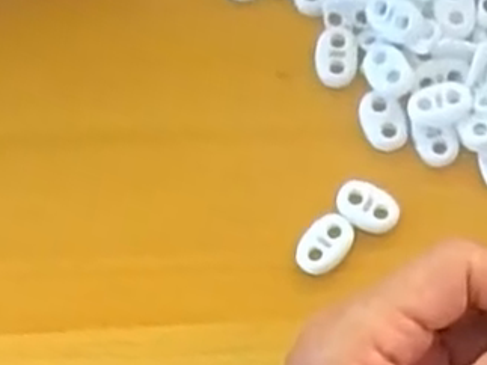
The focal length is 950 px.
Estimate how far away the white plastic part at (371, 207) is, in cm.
33.4
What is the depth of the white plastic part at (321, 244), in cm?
33.1
